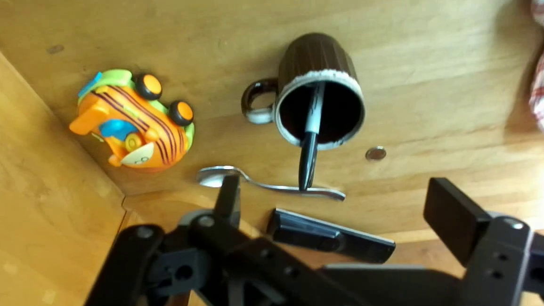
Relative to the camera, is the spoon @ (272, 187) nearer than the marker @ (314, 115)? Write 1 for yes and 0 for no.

0

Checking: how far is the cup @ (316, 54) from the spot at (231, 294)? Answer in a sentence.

The cup @ (316, 54) and the spot at (231, 294) are 220 millimeters apart.

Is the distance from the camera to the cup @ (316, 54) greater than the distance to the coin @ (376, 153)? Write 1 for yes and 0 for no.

0

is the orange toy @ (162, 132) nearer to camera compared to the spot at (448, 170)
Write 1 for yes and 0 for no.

1

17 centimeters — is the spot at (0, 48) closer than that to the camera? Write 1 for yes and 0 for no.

0

